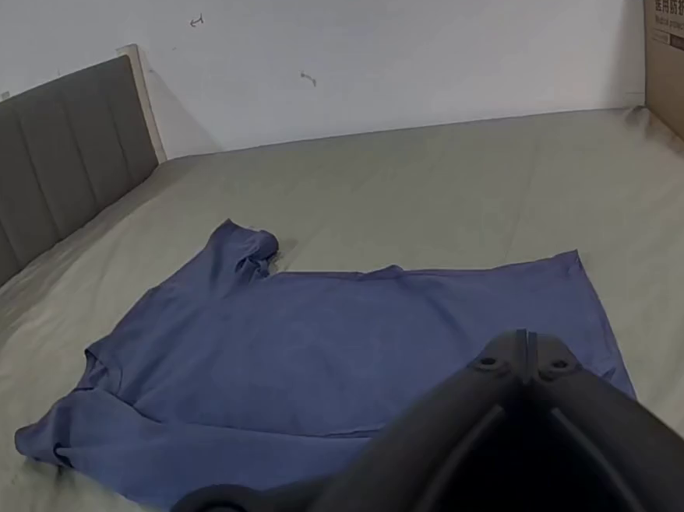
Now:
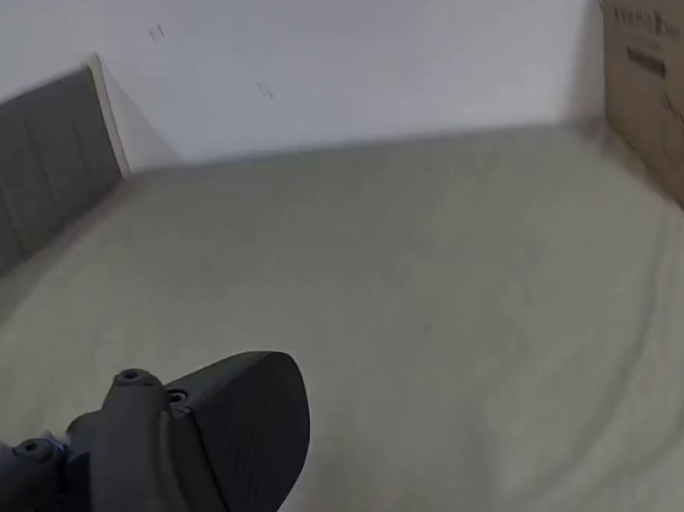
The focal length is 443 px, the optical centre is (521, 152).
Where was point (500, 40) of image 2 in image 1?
[544, 28]
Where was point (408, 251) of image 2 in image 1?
[467, 223]
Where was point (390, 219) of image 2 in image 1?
[445, 194]
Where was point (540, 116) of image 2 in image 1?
[583, 103]
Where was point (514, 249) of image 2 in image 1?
[572, 220]
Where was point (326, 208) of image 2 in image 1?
[378, 186]
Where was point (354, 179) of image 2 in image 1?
[404, 160]
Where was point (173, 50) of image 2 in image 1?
[216, 37]
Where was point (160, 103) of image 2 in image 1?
[202, 89]
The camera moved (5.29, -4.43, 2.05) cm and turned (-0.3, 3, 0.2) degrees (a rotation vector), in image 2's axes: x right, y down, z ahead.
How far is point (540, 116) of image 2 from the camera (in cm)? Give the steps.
Same point in image 1: (583, 103)
Lens distortion: small
Corrected for the turn = (583, 103) rotated by (0.3, -3, -0.2) degrees = (559, 101)
Parallax in x = 559 - 540 = 19 px
Pixels from centre = 559 - 521 = 38 px
Depth = (focal length · move right - pixels from centre · move ahead) / parallax = (443 · 5.29 - 38 · 2.05) / 19 = (2343.47 - 77.9) / 19 = 2265.57 / 19 = 119.2 cm
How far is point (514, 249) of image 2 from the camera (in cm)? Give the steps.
Same point in image 1: (572, 220)
Lens distortion: small
Corrected for the turn = (572, 220) rotated by (0.3, -3, -0.2) degrees = (549, 217)
Parallax in x = 549 - 514 = 35 px
Pixels from centre = 549 - 521 = 28 px
Depth = (focal length · move right - pixels from centre · move ahead) / parallax = (443 · 5.29 - 28 · 2.05) / 35 = (2343.47 - 57.4) / 35 = 2286.07 / 35 = 65.3 cm
